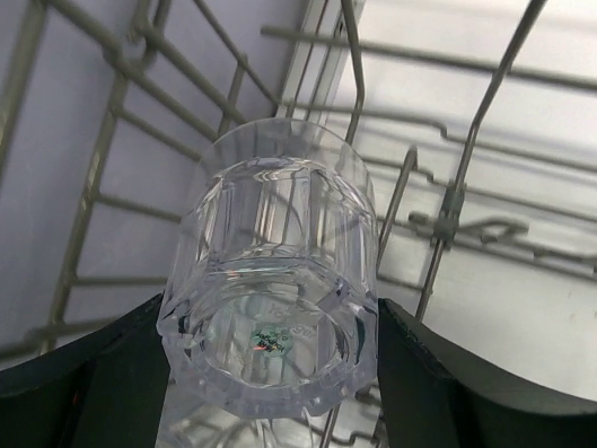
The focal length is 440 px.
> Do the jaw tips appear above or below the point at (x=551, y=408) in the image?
In the image, the jaw tips are above the point at (x=551, y=408).
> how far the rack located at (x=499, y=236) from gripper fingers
The gap is 16.1 cm.
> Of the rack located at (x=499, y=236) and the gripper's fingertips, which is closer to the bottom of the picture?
The gripper's fingertips are closer to the bottom edge than the rack located at (x=499, y=236).
